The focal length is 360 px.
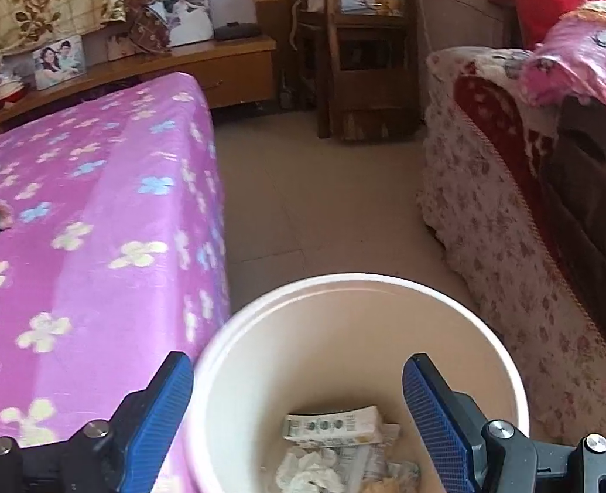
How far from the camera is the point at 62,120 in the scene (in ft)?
1.831

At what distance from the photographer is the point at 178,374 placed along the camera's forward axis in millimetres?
101

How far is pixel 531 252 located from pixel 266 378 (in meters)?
0.429

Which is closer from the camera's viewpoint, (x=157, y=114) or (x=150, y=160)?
(x=150, y=160)

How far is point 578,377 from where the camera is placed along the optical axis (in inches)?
14.84

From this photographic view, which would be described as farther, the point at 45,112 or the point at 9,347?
the point at 45,112

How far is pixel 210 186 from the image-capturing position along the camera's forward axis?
1.835ft

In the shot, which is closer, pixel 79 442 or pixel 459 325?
pixel 79 442

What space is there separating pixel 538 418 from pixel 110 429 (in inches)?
27.76

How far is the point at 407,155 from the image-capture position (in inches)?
50.56

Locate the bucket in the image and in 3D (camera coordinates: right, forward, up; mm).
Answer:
(223,350), at (-64, 277, -84)

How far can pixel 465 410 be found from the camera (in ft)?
0.258

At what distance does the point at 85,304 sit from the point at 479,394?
320mm

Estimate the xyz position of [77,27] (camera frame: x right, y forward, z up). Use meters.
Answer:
(-0.966, 1.120, 0.963)

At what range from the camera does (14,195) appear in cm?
33.9

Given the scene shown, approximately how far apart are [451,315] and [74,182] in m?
0.415

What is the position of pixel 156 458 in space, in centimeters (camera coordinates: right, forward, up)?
(-3.8, 7.6, -5.5)

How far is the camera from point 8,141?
53.3 centimetres
